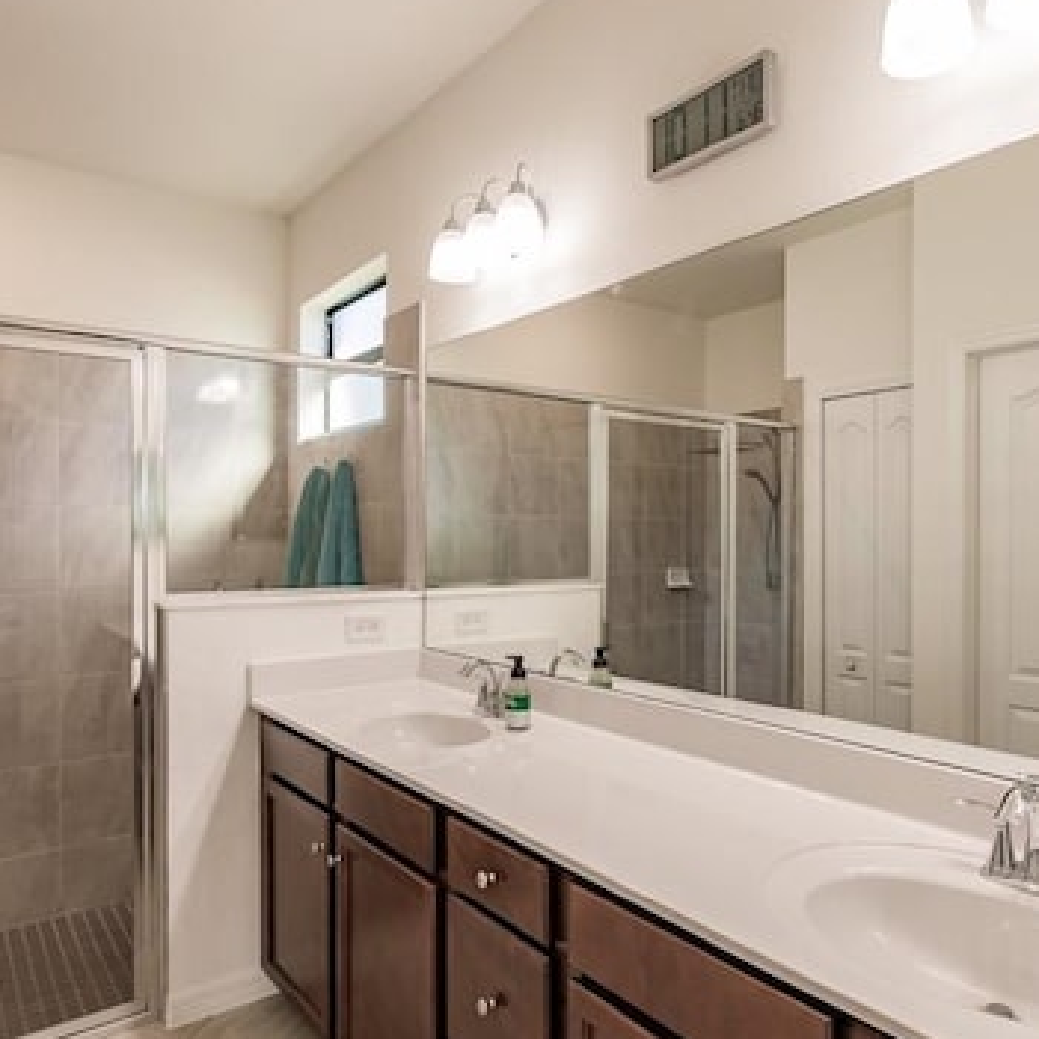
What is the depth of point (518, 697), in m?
1.979
